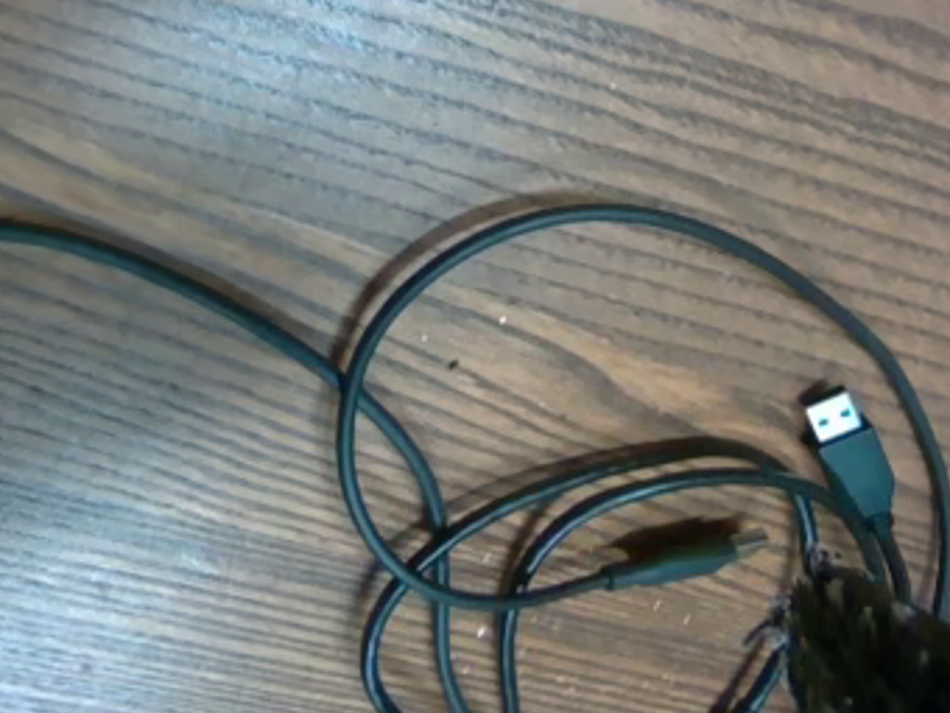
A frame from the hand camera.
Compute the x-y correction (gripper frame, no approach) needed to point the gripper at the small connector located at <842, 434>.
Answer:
Shift 13.2 cm right and 7.4 cm down.
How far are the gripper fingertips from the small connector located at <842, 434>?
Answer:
About 20.2 cm straight-line.
